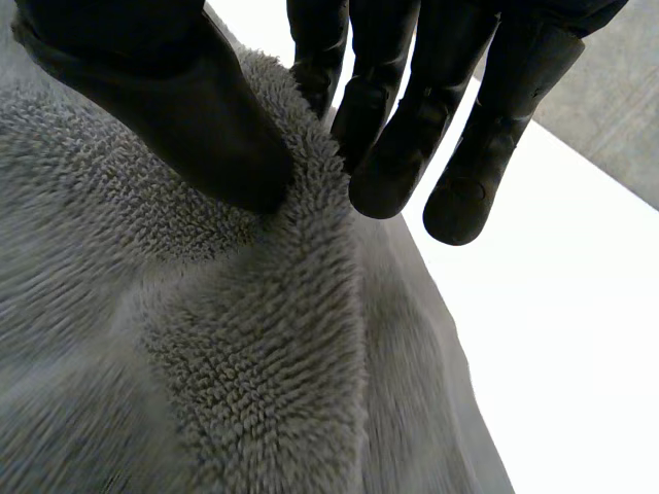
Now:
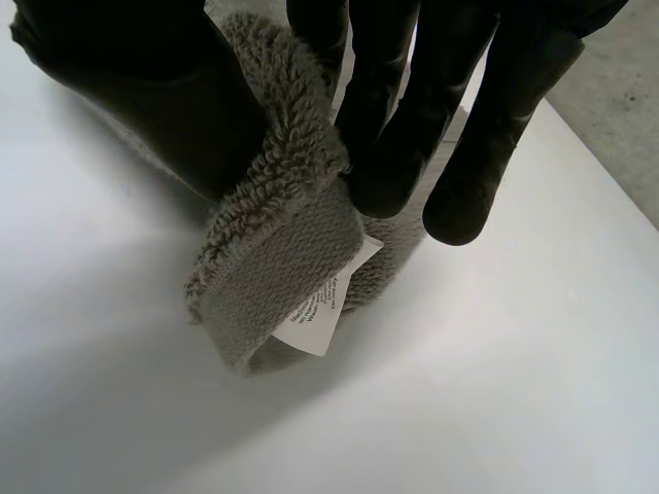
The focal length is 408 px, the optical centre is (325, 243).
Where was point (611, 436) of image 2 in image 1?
out of view
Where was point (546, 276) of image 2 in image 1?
out of view
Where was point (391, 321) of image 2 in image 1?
out of view
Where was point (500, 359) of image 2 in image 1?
out of view
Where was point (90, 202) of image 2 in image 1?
out of view
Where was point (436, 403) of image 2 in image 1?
out of view
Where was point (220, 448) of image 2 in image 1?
out of view
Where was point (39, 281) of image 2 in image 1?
out of view
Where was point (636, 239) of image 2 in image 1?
out of view
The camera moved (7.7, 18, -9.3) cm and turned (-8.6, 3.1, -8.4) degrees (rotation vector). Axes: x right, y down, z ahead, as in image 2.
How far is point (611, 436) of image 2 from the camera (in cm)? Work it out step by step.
In image 1: out of view, so can't triangulate
Depth ≈ 24.5 cm
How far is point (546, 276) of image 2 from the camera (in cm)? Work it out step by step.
In image 1: out of view, so can't triangulate
Depth ≈ 30.8 cm
